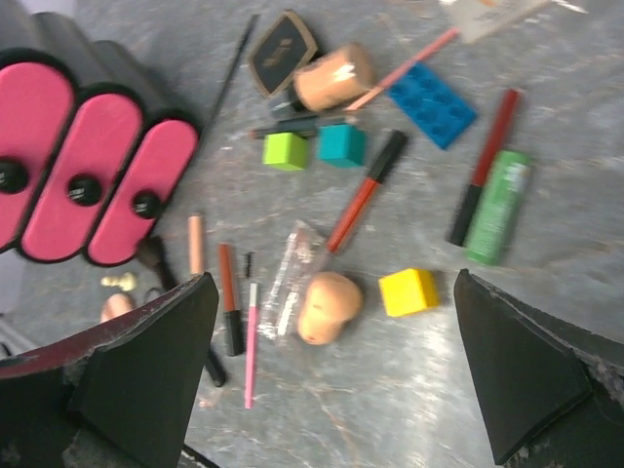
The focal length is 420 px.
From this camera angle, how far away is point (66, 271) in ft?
1.997

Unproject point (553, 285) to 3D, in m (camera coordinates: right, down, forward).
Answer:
(0.136, 0.029, 0.228)

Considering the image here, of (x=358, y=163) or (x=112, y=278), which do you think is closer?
(x=358, y=163)

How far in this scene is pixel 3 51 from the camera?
0.313 meters

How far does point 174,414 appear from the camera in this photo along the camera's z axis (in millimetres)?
114

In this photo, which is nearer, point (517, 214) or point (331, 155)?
point (517, 214)

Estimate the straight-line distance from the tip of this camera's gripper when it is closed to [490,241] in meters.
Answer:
0.131

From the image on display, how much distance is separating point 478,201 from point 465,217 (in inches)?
0.49

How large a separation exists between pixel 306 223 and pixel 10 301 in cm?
68.4

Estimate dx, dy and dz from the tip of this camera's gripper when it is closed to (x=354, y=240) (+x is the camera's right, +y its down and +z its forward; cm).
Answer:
(2.4, -1.3, 16.6)

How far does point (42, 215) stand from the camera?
39.0 cm

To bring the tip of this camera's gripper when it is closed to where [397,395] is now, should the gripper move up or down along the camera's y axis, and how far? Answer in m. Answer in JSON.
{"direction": "down", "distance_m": 0.091}

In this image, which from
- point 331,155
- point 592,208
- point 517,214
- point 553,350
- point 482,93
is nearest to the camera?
point 553,350

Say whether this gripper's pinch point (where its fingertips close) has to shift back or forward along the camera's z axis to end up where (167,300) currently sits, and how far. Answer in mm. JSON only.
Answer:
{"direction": "back", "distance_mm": 33}

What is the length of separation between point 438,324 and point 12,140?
1.145ft

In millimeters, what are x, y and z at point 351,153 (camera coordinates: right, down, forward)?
(29, -59, 307)

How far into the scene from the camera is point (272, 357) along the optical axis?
352mm

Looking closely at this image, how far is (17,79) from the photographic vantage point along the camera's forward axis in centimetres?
32.1

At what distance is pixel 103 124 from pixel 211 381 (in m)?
0.248

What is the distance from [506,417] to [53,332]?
0.662 m

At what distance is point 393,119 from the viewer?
308 mm

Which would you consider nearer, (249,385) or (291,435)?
(291,435)

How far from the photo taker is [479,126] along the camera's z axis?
0.267 meters

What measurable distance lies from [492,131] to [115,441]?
248 mm

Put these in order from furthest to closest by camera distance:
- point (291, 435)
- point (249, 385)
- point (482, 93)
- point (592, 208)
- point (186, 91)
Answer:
point (186, 91)
point (249, 385)
point (291, 435)
point (482, 93)
point (592, 208)

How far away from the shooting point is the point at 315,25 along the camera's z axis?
14.54 inches

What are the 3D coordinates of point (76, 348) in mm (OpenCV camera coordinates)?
(-46, 22, 85)
